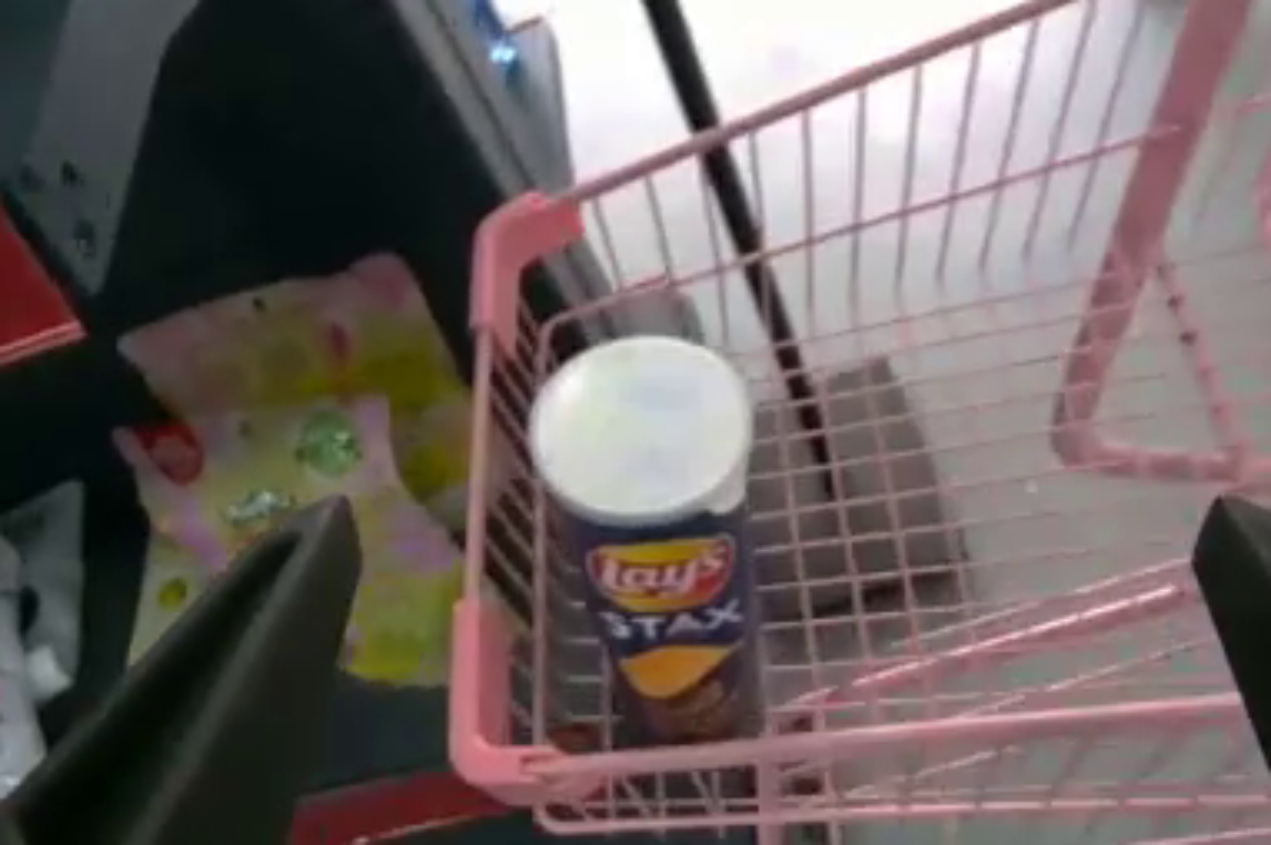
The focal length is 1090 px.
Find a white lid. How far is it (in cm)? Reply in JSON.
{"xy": [643, 404], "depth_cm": 34.4}
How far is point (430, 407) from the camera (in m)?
0.65
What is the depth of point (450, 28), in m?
0.68
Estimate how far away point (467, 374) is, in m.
0.69
